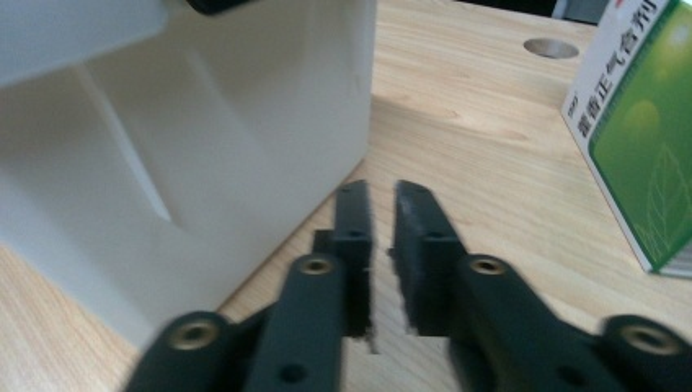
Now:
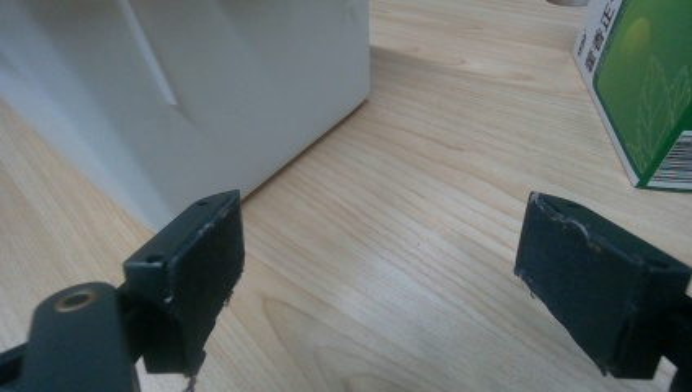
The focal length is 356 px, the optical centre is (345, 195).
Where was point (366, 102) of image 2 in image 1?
[362, 161]
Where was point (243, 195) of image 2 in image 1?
[238, 284]
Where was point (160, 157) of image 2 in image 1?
[146, 273]
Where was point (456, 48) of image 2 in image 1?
[446, 98]
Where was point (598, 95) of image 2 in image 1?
[595, 164]
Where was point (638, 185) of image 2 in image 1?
[651, 271]
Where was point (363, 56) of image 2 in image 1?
[364, 120]
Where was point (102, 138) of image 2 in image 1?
[72, 265]
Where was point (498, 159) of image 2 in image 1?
[508, 236]
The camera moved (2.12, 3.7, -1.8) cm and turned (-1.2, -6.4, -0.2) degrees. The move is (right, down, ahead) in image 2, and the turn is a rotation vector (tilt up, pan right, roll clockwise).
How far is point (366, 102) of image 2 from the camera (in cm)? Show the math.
In image 1: (362, 161)
Lens distortion: small
With the camera's turn undone = (362, 161) rotated by (1.2, 6.4, 0.2) degrees = (402, 153)
Disparity in y = 153 - 102 = 51 px
Pixels from centre = 153 - 195 = -42 px
Depth = (focal length × move down - pixels from centre × move ahead) / disparity = (356 × 3.7 - (-42) × (-1.8)) / 51 = (1317.2 - 75.6) / 51 = 1241.6 / 51 = 24.3 cm
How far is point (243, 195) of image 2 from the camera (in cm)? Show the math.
In image 1: (238, 284)
Lens distortion: small
With the camera's turn undone = (238, 284) rotated by (1.2, 6.4, 0.2) degrees = (280, 274)
Disparity in y = 274 - 195 = 79 px
Pixels from centre = 274 - 195 = 79 px
Depth = (focal length × move down - pixels from centre × move ahead) / disparity = (356 × 3.7 - 79 × (-1.8)) / 79 = (1317.2 - (-142.2)) / 79 = 1459.4 / 79 = 18.5 cm
